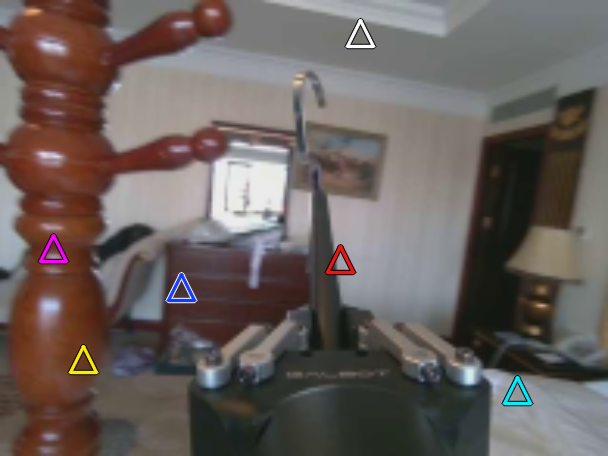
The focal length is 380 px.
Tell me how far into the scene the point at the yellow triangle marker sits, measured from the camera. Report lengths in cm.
35
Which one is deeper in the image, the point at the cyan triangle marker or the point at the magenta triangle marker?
point at the cyan triangle marker
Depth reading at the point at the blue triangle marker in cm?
290
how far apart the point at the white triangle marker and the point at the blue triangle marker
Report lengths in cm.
228
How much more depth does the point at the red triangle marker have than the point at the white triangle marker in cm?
98
